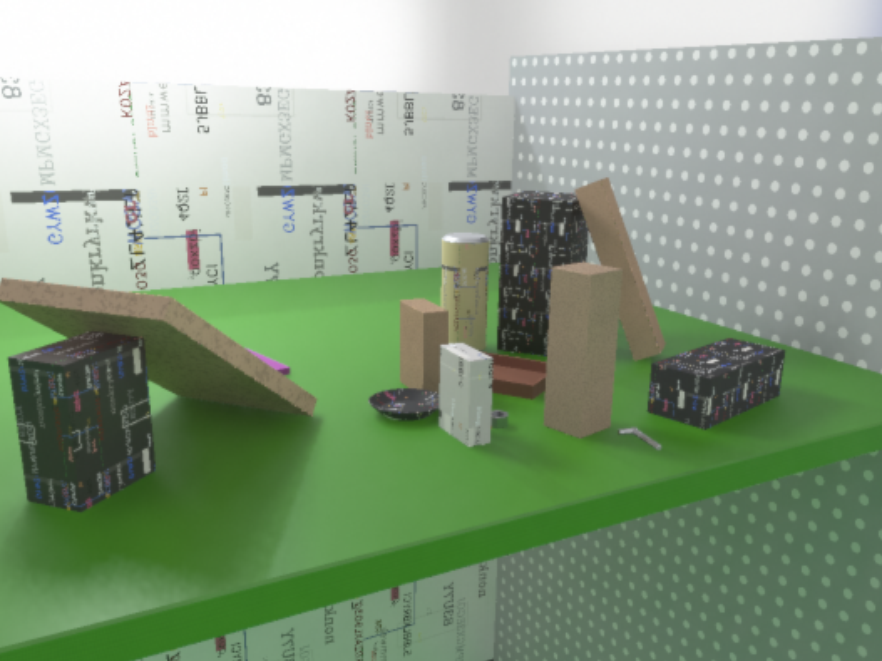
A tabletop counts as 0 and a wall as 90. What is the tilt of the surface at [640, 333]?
90 deg

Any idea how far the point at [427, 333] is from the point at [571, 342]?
15.5 centimeters

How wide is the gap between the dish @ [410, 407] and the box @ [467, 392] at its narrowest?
1.4 centimeters

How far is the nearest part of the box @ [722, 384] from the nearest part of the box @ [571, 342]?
6.0 centimeters

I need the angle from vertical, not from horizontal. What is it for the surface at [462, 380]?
0 deg

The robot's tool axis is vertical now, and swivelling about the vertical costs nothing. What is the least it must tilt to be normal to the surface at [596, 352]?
90 deg

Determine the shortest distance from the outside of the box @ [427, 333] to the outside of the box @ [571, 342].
11.8 centimeters

